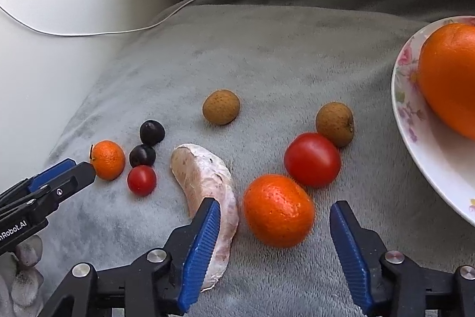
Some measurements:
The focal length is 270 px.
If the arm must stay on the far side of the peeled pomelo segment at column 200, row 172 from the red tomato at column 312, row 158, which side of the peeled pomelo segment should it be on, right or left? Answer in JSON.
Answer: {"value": "left"}
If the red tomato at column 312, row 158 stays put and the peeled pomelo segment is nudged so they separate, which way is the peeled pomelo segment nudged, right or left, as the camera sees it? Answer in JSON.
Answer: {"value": "left"}
